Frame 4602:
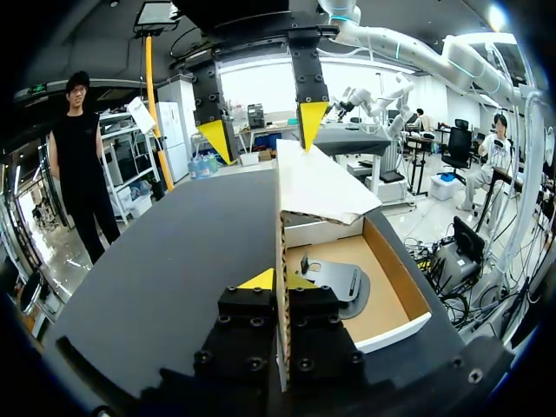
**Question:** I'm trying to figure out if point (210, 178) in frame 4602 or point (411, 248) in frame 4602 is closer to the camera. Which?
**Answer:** Point (210, 178) in frame 4602 is closer.

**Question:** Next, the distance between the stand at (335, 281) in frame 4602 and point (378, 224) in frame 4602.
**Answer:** My estimate is 186mm.

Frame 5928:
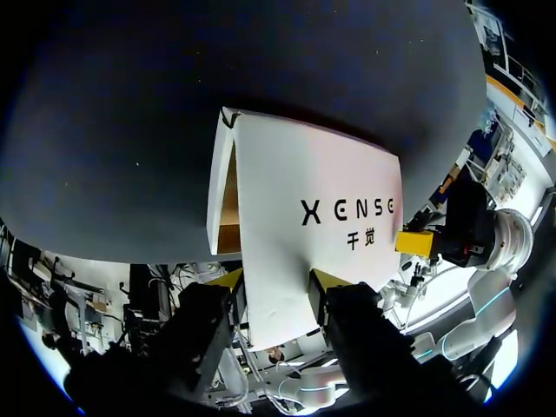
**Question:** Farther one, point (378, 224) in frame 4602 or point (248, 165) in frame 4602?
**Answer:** It would be point (248, 165) in frame 4602.

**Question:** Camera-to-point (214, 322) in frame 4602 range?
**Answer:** Point (214, 322) in frame 4602 sits about 176mm away.

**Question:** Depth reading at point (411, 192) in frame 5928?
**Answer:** Its depth is about 372mm.

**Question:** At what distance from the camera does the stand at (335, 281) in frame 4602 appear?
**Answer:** Its depth is about 187mm.

